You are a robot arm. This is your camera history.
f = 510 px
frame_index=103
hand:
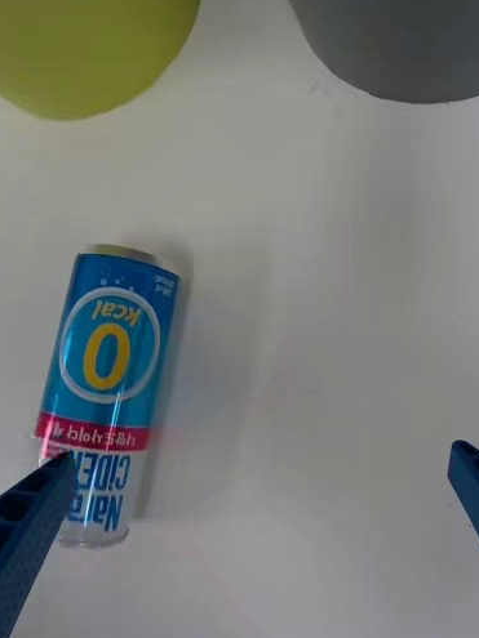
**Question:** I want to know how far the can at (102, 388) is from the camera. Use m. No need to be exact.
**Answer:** 0.23

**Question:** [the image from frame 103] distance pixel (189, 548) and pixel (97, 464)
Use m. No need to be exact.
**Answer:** 0.07

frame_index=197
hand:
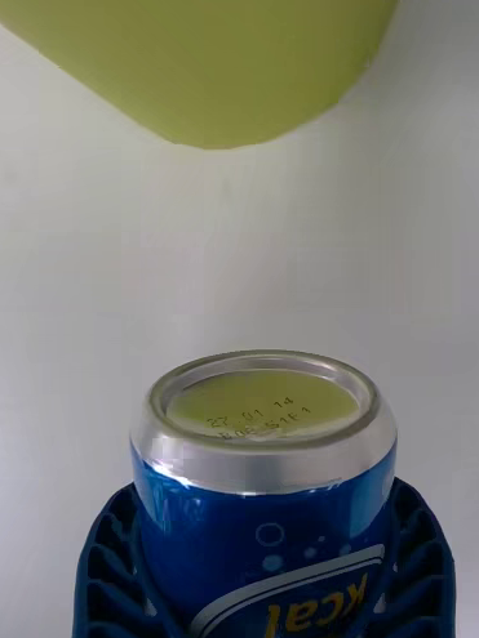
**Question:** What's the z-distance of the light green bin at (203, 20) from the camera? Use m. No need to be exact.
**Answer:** 0.14

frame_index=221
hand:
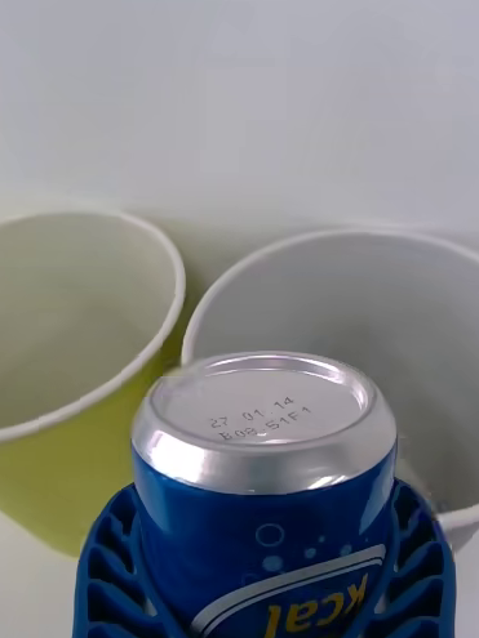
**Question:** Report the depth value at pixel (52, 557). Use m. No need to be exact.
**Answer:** 0.43

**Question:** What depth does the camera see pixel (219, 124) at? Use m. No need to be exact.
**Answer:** 0.32

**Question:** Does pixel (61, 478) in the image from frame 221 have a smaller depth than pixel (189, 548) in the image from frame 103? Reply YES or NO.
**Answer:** NO

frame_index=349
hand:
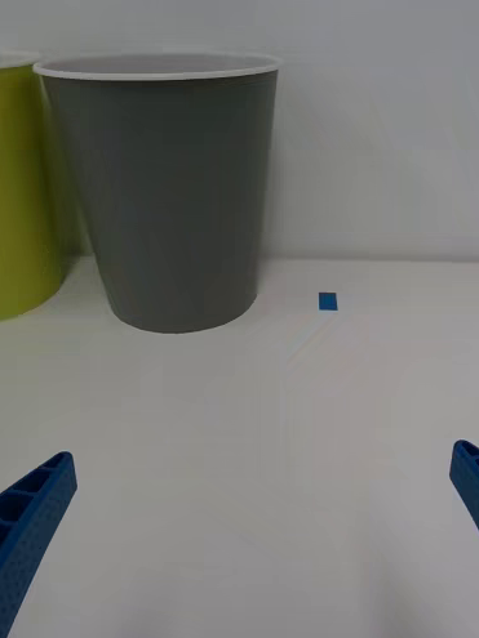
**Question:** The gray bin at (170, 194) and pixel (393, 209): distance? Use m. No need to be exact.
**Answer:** 0.31

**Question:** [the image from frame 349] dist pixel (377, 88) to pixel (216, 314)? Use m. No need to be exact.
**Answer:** 0.29

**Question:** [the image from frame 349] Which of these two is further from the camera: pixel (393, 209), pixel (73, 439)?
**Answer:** pixel (393, 209)

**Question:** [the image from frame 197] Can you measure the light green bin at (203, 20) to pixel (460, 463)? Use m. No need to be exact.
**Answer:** 0.18

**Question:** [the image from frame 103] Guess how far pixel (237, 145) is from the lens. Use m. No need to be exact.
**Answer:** 0.28

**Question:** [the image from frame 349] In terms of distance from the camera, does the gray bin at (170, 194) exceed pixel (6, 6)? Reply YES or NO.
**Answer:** NO

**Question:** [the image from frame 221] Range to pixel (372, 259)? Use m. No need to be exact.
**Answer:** 0.34

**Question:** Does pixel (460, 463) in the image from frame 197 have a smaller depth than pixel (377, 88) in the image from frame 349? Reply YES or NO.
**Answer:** YES

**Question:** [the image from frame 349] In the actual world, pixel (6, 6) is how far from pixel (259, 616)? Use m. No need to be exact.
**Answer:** 0.58

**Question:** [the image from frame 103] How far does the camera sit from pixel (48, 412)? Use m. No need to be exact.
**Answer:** 0.23

